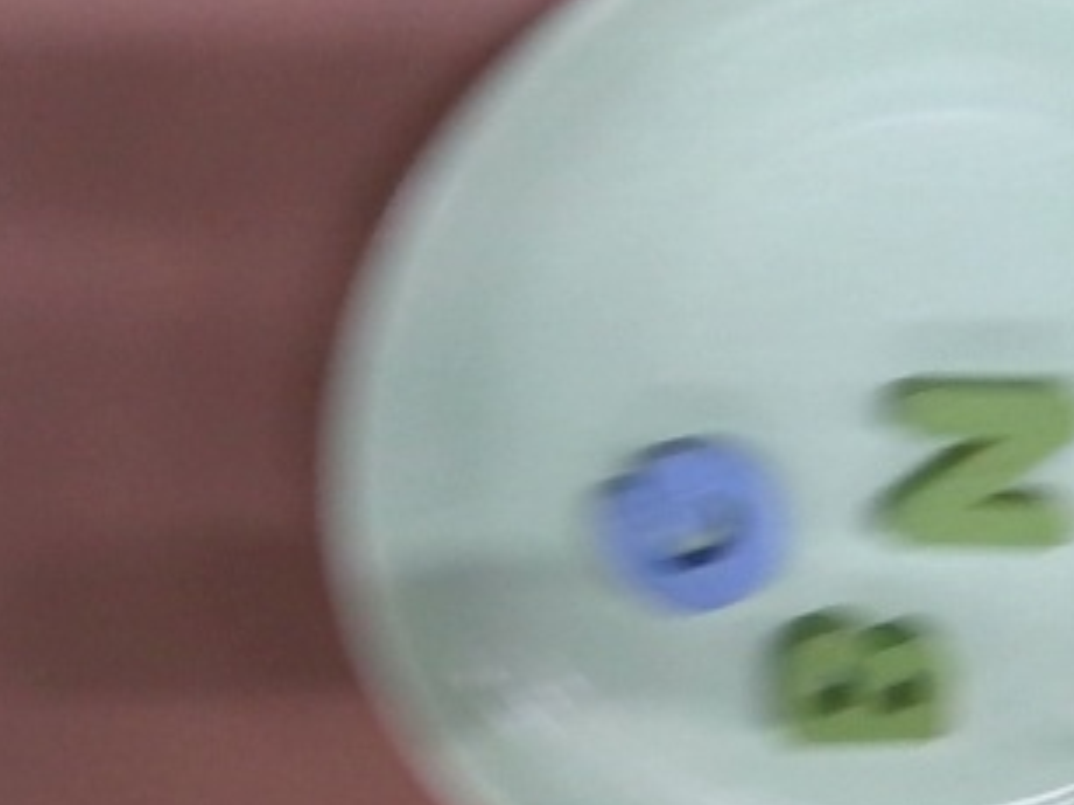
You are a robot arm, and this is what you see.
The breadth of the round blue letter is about 3.2cm.
